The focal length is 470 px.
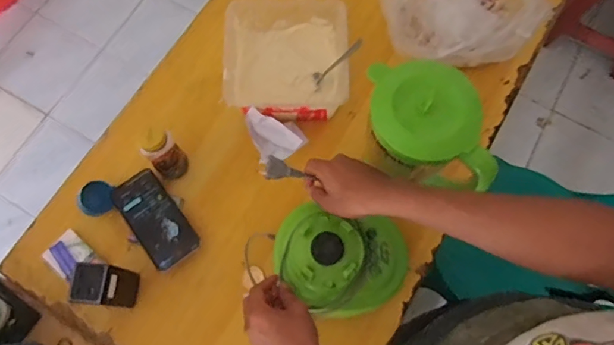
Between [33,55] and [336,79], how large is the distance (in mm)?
1284

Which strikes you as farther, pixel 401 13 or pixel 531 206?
pixel 401 13

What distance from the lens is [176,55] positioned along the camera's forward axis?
87.3 cm

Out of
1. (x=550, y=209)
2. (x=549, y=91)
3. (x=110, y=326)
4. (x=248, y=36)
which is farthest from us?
(x=549, y=91)

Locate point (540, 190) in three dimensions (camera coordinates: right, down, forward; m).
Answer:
(0.521, 0.040, 1.059)

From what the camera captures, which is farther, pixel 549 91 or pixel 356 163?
pixel 549 91

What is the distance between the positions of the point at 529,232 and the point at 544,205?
0.098 feet

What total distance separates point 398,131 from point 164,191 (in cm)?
39.9

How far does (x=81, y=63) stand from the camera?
1.589m

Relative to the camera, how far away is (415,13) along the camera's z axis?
0.836 metres

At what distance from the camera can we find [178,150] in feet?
2.413

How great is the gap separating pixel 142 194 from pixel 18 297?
0.237m

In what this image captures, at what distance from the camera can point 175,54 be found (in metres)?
0.875

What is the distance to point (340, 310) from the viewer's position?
0.655 metres

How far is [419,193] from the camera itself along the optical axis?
52.5 cm

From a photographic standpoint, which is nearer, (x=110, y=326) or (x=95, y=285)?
(x=95, y=285)

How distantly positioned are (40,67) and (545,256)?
5.440 feet

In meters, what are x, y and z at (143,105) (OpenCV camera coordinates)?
(-0.284, -0.116, 0.822)

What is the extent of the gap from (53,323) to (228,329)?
0.262 metres

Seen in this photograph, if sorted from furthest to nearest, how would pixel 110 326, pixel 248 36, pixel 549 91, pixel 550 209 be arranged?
pixel 549 91 → pixel 248 36 → pixel 110 326 → pixel 550 209

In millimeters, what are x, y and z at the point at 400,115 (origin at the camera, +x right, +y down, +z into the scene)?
(111, -67, 562)

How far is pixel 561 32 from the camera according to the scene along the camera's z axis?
1542 millimetres

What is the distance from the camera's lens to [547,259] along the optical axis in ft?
1.475
